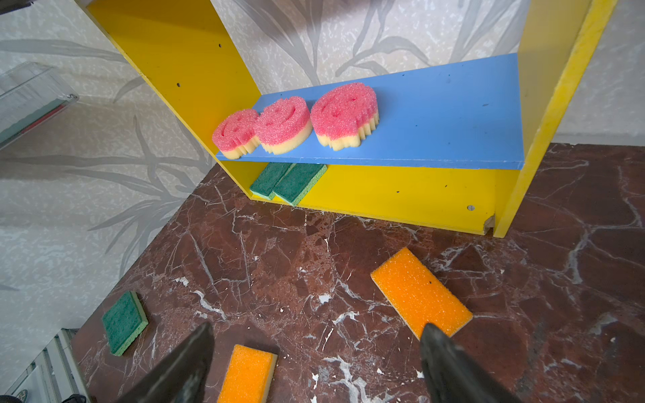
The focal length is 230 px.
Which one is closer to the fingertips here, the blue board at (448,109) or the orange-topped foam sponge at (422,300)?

The orange-topped foam sponge.

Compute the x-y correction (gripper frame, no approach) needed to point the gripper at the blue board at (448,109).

Right 0.185 m, then up 0.055 m.

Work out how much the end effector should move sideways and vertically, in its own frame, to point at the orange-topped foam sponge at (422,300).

Right 0.147 m, then down 0.158 m.

